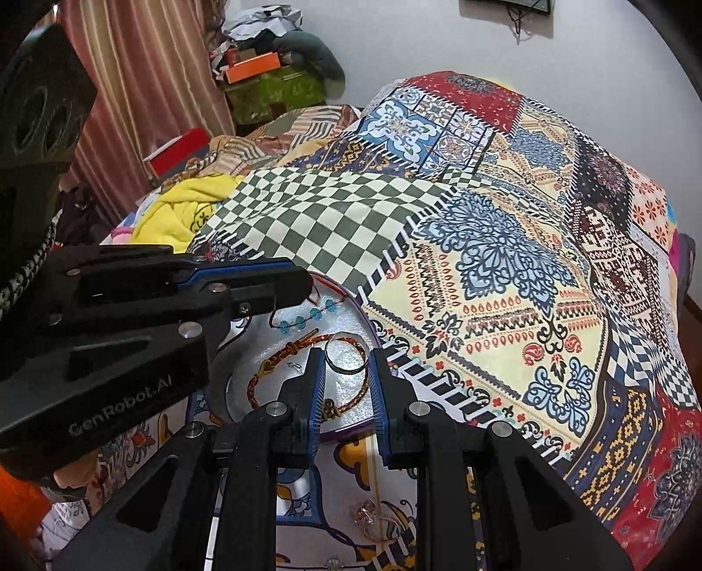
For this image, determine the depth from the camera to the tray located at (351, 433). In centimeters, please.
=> 11 cm
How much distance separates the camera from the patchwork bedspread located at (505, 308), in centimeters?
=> 14 cm
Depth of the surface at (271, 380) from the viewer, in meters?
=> 0.14 m
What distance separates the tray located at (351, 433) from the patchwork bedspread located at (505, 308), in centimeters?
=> 11 cm
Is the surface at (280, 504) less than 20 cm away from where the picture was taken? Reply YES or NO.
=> YES
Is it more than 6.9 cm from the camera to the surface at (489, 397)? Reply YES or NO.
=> YES
